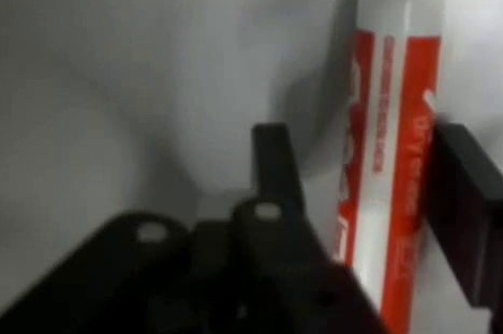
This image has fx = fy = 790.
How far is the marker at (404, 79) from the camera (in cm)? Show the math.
Physical size ≈ 1.6 cm
Opposite edges: (351, 74), (436, 82)
Size in the image = √((436 − 351)² + (82 − 74)²) = 85 px
Depth = focal length × physical size ÷ size in the image = 790 × 1.6 ÷ 85 = 14.9 cm
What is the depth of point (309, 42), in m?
0.172
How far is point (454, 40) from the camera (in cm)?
17.0
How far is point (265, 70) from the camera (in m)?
0.174
